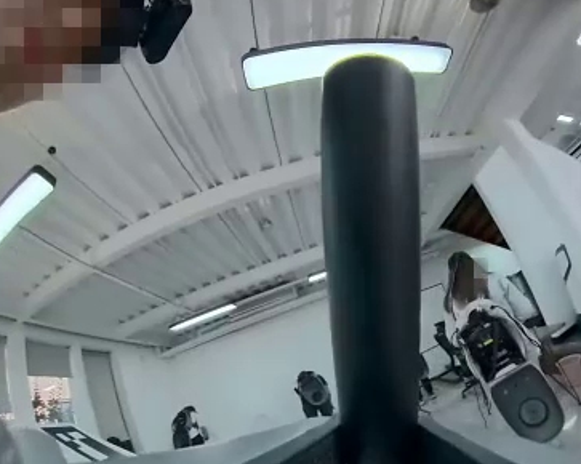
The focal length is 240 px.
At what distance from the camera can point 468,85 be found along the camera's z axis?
65.13 inches

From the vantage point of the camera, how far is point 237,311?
169.20 inches

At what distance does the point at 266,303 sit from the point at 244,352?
1.122 meters

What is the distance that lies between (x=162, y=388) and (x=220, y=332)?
1.555 metres

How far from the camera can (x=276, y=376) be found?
4.067 metres

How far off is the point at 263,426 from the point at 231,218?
338.2cm

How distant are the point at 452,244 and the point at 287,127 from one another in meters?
4.652

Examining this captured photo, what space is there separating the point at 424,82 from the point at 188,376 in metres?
5.655

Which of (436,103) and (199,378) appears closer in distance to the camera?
(436,103)

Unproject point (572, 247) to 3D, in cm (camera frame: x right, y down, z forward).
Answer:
(217.7, -5.7, 110.4)

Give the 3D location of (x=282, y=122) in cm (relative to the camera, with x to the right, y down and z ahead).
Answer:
(-8.6, -79.6, 184.3)

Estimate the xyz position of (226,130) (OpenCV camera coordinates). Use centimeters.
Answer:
(-46.0, -70.4, 178.8)

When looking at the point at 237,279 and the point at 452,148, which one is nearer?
the point at 452,148

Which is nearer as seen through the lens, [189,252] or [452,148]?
[452,148]

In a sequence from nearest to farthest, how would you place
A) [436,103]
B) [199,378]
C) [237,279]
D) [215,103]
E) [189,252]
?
[215,103] < [436,103] < [189,252] < [237,279] < [199,378]

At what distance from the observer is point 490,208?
2257 millimetres

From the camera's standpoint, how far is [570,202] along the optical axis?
1163 millimetres

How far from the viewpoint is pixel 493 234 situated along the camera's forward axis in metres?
3.213

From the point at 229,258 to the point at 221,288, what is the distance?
0.636 meters

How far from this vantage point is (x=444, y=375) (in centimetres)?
310.8

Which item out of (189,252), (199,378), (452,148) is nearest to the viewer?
(452,148)

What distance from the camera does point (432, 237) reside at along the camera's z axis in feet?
13.079

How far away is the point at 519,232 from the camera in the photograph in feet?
6.387
